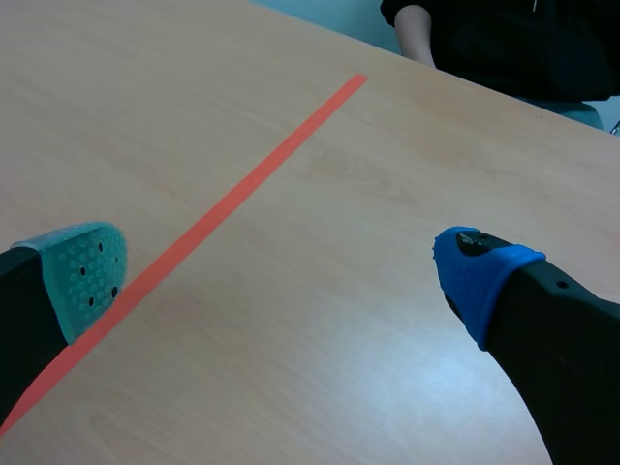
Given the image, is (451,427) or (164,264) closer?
(451,427)

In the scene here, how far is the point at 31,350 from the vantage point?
0.272 ft

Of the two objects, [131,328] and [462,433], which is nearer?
[462,433]

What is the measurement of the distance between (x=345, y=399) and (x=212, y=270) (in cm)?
15.7

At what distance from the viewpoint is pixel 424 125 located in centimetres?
49.9

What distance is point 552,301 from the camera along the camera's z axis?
7.5 cm

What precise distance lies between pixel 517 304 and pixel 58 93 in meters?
0.576

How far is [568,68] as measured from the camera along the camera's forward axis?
69.1 cm

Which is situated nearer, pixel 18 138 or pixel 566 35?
pixel 18 138

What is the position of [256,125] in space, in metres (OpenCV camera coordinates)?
(-0.074, -0.130, 0.470)

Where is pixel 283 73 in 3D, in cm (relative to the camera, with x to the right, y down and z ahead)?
(-4.7, -22.8, 54.6)

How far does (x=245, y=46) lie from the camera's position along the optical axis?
583mm

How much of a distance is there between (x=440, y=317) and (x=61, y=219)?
0.366 metres

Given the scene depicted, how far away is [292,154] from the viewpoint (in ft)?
1.453

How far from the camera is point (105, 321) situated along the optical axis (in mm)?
304

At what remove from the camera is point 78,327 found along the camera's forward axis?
9.6 cm

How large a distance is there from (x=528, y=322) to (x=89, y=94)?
558 mm

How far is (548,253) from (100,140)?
506 mm

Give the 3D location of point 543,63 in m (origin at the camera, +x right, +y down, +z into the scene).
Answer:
(0.422, -0.310, 0.692)

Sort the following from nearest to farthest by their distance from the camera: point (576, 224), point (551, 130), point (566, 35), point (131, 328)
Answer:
point (131, 328)
point (576, 224)
point (551, 130)
point (566, 35)

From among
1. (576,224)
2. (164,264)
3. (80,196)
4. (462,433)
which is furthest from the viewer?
(576,224)

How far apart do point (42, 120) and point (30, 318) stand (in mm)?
473

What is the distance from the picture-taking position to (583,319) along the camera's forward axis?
0.069 meters
